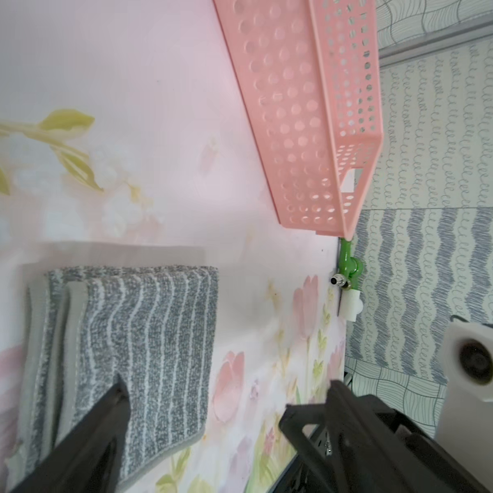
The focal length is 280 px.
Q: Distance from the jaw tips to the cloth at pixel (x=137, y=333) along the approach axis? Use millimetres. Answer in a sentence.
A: Along the tool axis, the cloth at pixel (x=137, y=333) sits beyond the tool tip by 67 millimetres.
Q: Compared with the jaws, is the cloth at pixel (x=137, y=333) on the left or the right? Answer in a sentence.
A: The lateral correction needed for the cloth at pixel (x=137, y=333) is to the left.
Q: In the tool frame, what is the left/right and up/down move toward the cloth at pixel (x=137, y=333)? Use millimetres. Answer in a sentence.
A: The sideways and vertical offset from the gripper's axis to the cloth at pixel (x=137, y=333) is 57 millimetres to the left and 39 millimetres down.
